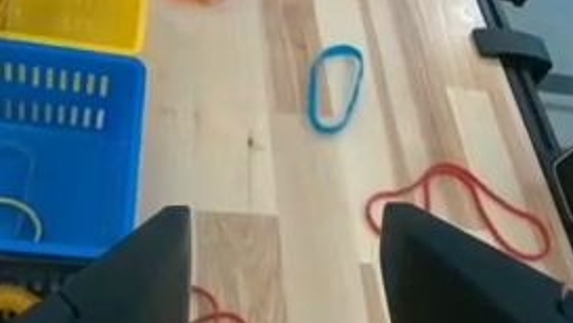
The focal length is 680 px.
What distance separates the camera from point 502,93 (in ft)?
1.621

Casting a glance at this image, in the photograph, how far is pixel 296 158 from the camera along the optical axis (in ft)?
1.349

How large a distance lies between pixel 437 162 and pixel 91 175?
0.706ft

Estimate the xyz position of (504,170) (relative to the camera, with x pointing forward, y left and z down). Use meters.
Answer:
(0.453, -0.140, 0.005)

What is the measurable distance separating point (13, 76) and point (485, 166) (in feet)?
0.964

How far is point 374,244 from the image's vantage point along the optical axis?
39.3 cm

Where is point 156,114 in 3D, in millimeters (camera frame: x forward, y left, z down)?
(400, 78, -28)

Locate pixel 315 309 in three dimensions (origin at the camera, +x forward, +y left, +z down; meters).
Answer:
(0.360, -0.014, 0.076)

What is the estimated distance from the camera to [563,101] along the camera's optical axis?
1839mm

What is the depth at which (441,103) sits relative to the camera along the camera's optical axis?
471 mm

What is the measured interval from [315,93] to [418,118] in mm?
72

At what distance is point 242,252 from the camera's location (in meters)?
0.365

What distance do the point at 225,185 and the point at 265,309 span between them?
7.4cm

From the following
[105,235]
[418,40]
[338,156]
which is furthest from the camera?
[418,40]

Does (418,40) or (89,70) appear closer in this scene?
(89,70)

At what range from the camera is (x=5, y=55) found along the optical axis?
0.329m

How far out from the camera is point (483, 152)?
0.456m

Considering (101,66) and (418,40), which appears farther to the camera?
(418,40)

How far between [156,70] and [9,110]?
0.096 m

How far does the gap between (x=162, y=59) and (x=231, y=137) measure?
0.070m

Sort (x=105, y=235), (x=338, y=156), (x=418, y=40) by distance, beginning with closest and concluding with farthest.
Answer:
(x=105, y=235)
(x=338, y=156)
(x=418, y=40)

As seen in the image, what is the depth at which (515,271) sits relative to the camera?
8.3 cm

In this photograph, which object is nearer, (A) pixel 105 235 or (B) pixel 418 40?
(A) pixel 105 235
